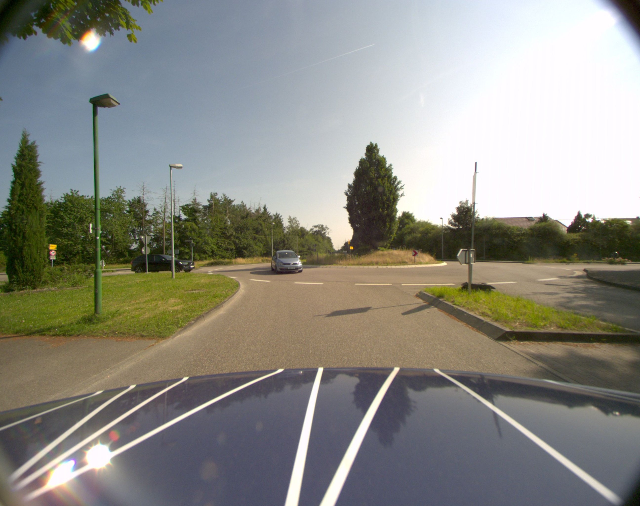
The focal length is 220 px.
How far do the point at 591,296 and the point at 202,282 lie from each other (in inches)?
613

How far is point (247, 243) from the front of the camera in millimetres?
48549

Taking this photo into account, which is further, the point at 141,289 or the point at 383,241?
the point at 383,241

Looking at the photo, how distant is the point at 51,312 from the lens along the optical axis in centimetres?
643

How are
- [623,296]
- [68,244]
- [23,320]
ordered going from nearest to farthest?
[23,320] < [623,296] < [68,244]

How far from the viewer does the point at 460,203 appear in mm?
37292

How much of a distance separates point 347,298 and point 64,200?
4819 cm

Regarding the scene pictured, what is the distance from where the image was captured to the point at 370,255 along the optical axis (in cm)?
2112

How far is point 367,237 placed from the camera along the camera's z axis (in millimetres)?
21621

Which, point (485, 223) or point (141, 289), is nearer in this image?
point (141, 289)

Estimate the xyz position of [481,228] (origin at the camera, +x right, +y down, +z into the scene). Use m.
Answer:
(24.09, -4.00, 33.90)

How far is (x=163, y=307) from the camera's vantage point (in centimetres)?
640

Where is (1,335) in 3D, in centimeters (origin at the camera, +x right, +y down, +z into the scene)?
(-700, 175, 491)

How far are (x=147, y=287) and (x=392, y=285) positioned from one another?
1096cm

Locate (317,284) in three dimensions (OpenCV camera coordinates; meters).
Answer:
(-0.19, 1.41, 10.89)

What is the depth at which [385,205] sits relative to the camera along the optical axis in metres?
21.2

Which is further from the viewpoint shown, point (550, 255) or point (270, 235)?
point (270, 235)

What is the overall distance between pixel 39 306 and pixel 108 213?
37092 mm

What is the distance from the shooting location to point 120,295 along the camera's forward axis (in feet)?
27.6

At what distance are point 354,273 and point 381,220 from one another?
8643 millimetres

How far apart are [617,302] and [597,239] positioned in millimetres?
38756

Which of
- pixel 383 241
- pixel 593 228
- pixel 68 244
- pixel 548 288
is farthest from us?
pixel 593 228

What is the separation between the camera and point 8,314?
256 inches
